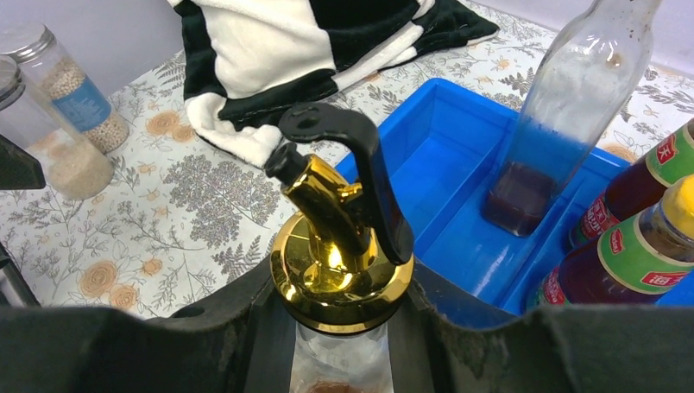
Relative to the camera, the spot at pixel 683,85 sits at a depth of 0.47 meters.
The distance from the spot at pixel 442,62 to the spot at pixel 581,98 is 0.32 meters.
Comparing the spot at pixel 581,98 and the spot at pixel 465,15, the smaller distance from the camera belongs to the spot at pixel 581,98.
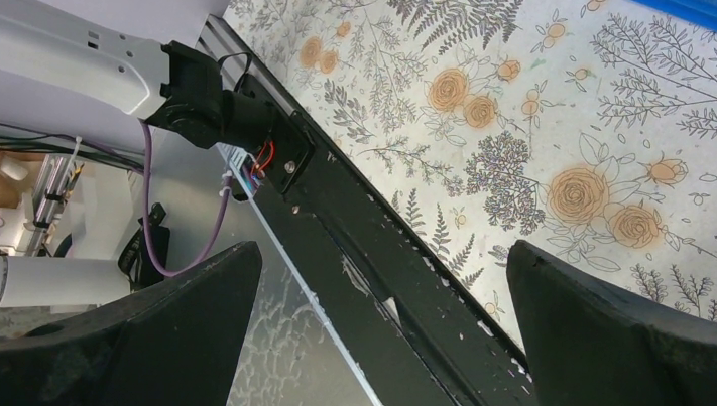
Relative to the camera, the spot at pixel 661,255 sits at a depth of 0.25 meters.
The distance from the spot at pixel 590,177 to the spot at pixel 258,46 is 0.48 meters.
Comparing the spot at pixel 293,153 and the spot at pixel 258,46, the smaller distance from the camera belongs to the spot at pixel 293,153.
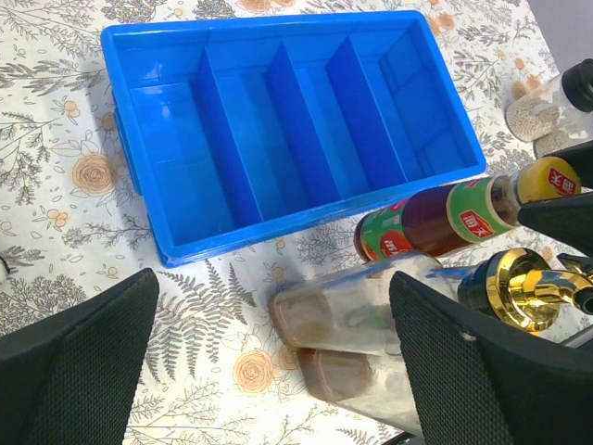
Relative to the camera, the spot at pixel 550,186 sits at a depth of 0.21 meters.
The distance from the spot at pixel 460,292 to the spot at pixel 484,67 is 0.54 meters.
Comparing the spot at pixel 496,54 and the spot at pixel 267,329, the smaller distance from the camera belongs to the spot at pixel 267,329.
